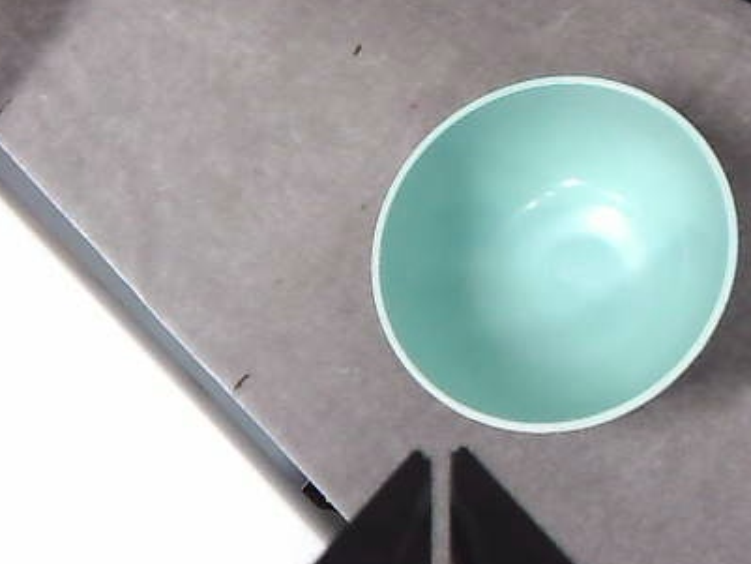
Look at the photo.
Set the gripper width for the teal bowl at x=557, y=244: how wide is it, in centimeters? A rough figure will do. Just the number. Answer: 11
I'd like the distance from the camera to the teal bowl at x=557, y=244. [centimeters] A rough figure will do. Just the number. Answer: 32
